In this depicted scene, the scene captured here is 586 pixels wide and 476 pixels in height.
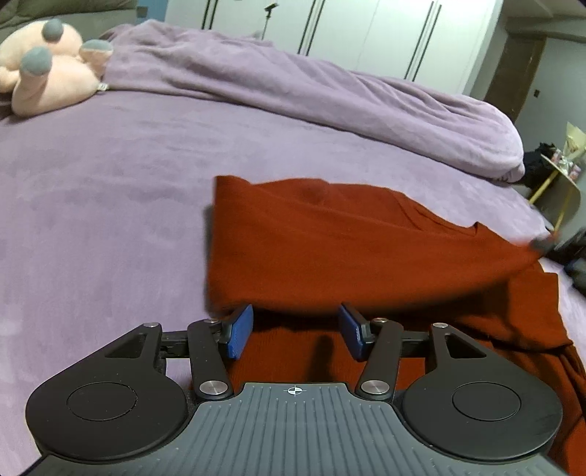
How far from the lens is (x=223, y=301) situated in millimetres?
176

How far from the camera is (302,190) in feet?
1.008

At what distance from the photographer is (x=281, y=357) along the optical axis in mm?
158

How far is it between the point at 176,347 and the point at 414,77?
2167mm

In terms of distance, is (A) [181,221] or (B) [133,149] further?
(B) [133,149]

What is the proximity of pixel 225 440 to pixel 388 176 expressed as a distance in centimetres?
46.7

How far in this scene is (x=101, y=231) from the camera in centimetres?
20.6

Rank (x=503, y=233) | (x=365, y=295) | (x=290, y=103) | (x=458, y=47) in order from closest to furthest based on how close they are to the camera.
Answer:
1. (x=365, y=295)
2. (x=503, y=233)
3. (x=290, y=103)
4. (x=458, y=47)

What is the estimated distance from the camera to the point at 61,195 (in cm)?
22.2

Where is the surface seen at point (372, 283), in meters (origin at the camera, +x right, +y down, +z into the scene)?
(0.057, 0.030, 0.192)

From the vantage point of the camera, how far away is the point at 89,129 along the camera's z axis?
0.348m

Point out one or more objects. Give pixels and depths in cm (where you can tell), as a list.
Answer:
- purple blanket (330, 95): 57.0 cm
- red cloth (352, 238): 23.0 cm
- pink plush toy (48, 70)
- purple bed (103, 190): 24.5 cm

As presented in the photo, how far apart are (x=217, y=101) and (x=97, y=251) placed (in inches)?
19.74

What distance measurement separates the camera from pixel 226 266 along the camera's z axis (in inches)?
7.66

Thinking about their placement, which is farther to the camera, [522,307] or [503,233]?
[503,233]

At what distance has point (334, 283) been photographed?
18.7 cm

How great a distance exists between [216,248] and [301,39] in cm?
200.3

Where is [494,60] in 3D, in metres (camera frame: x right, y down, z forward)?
(2.697, -2.438, 2.294)
